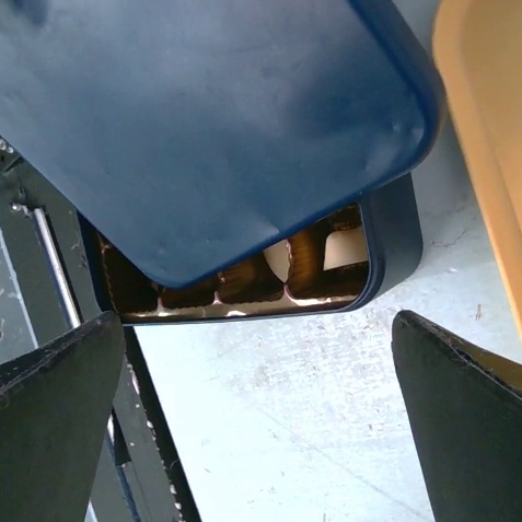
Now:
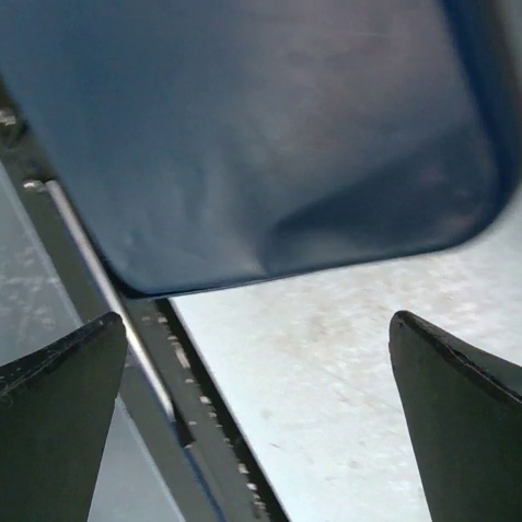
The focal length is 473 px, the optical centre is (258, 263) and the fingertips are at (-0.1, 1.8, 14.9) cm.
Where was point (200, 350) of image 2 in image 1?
[152, 381]
